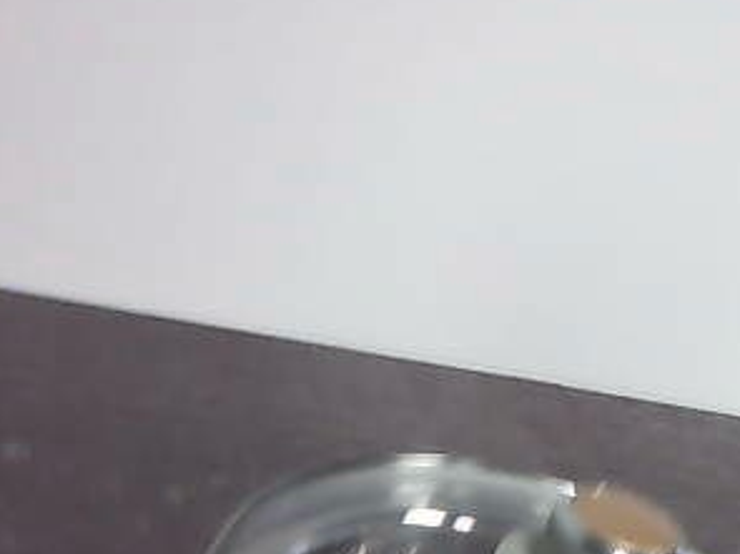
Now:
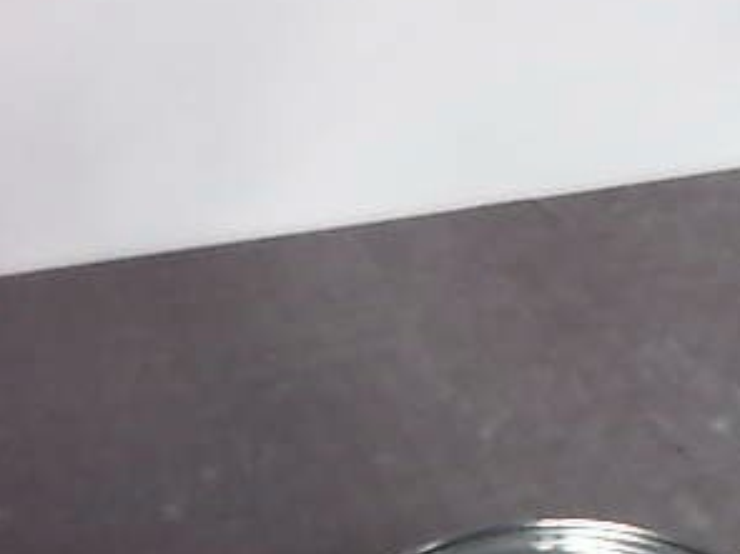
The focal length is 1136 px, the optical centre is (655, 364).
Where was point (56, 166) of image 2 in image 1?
[165, 217]
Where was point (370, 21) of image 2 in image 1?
[466, 176]
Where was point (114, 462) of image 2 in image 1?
[134, 446]
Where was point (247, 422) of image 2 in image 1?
[262, 454]
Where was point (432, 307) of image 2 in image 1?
[452, 426]
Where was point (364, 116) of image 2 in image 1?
[436, 259]
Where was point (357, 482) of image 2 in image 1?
hidden
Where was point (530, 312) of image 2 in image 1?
[539, 455]
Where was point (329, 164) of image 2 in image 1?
[393, 293]
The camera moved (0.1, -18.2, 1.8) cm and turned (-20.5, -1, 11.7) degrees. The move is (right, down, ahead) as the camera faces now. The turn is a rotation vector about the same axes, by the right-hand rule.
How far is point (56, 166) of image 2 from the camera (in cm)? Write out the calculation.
Same point in image 1: (165, 217)
Lens distortion: small
Without the rotation = (165, 217) rotated by (20.5, 1, -11.7) degrees = (74, -113)
Parallax in y = -113 − 166 = -279 px
Pixels from centre = -113 − 364 = -477 px
Depth = (focal length × move down − pixels from centre × move ahead) / parallax = (1136 × (-18.2) − (-477) × 1.8) / (-279) = (-20675.2 − (-858.6)) / (-279) = -19816.6 / (-279) = 71.0 cm
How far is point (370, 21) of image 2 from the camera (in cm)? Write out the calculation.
Same point in image 1: (466, 176)
Lens distortion: small
Without the rotation = (466, 176) rotated by (20.5, 1, -11.7) degrees = (380, -235)
Parallax in y = -235 − 21 = -256 px
Pixels from centre = -235 − 364 = -599 px
Depth = (focal length × move down − pixels from centre × move ahead) / parallax = (1136 × (-18.2) − (-599) × 1.8) / (-256) = (-20675.2 − (-1078.2)) / (-256) = -19597 / (-256) = 76.6 cm
